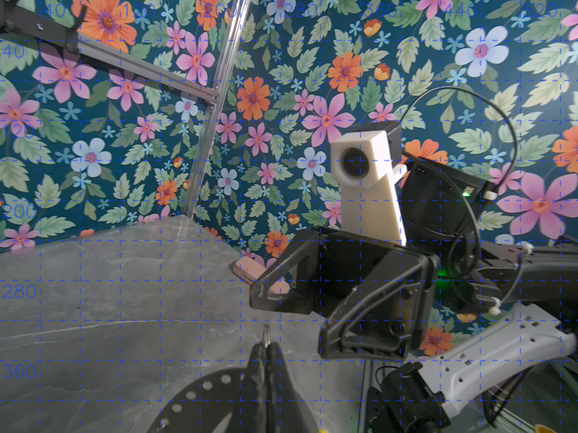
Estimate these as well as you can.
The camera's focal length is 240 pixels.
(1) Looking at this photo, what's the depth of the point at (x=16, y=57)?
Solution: 14.3 in
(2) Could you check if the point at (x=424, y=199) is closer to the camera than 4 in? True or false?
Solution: False
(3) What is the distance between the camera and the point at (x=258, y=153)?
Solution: 30.8 in
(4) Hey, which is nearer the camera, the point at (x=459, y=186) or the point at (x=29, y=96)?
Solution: The point at (x=459, y=186)
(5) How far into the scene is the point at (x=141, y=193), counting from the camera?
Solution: 27.2 in
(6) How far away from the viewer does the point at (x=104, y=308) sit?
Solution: 16.7 in
